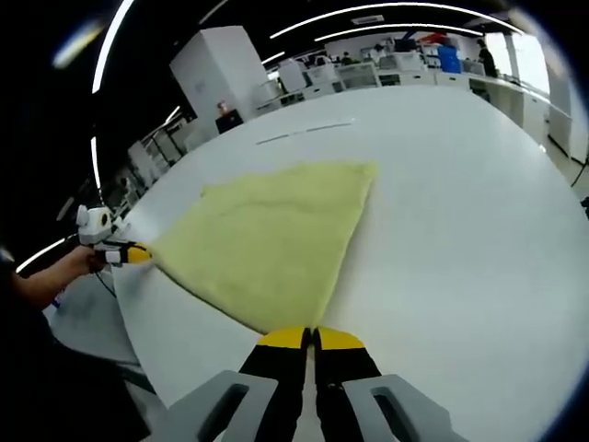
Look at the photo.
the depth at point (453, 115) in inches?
10.2 inches
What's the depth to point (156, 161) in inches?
150.8 inches
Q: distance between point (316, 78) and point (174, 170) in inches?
72.9 inches
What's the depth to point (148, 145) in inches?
139.5 inches
